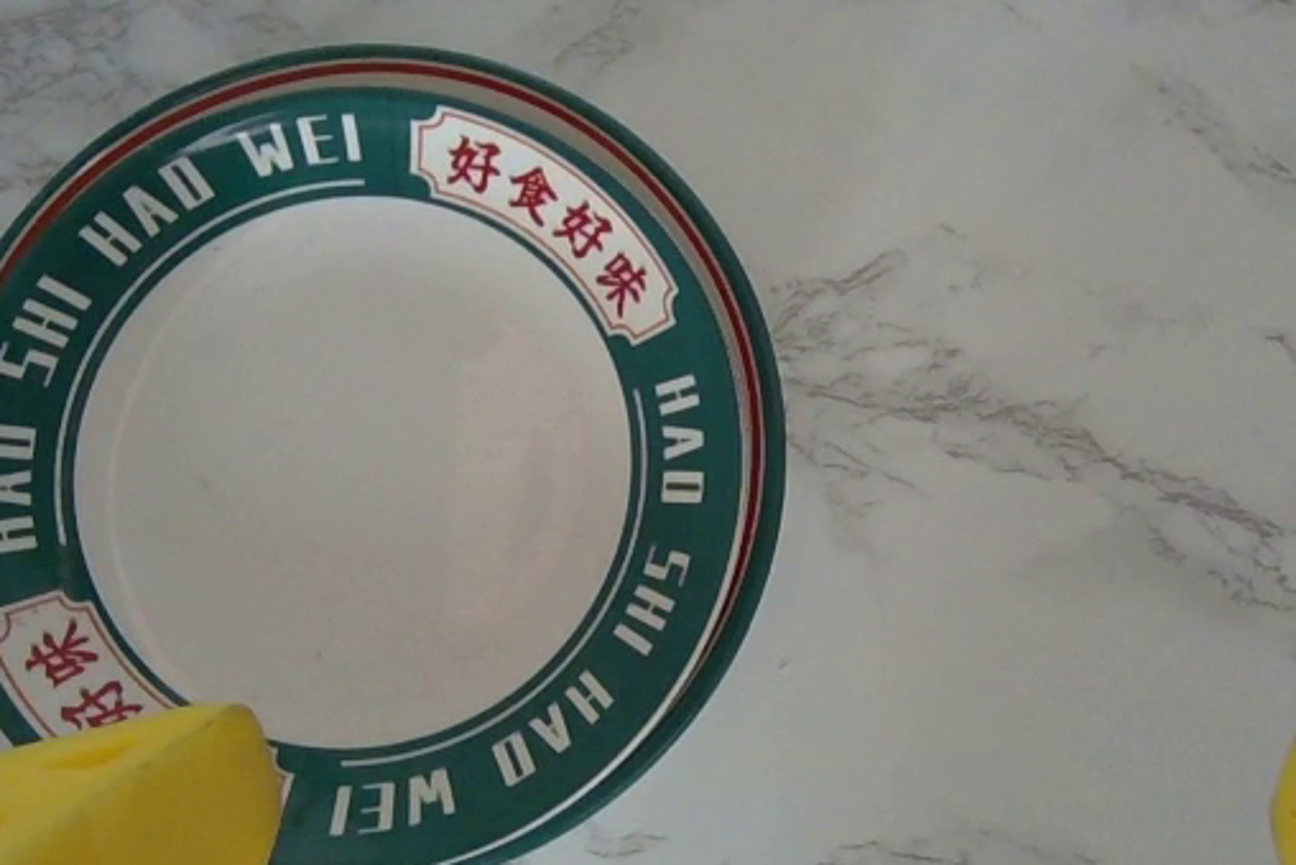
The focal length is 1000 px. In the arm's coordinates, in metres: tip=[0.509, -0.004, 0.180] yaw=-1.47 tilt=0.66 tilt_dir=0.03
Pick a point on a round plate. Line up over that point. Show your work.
Round plate: at (371, 409)
Going straight down, the gripper lands at: (744, 662)
Offset right in the picture ≈ -0.091 m
Offset up in the picture ≈ 0.061 m
Picture right, in the arm's axes = (cos(yaw), sin(yaw)) = (cos(-1.47), sin(-1.47)) = (0.101, -0.995)
Picture up, in the arm's axes = (-sin(yaw), cos(yaw)) = (0.995, 0.101)
Move = offset right × picture right + offset up × picture up = -0.091 × (0.101, -0.995) + 0.061 × (0.995, 0.101) = (0.052, 0.097) m
New position = tip + move = (0.509, -0.004) + (0.052, 0.097) = (0.561, 0.093) m
Length of the move = √(0.052² + 0.097²) = 0.110 m
Lined up to begin with (within 0.02 m)? 0.110 ≥ 0.02, so no
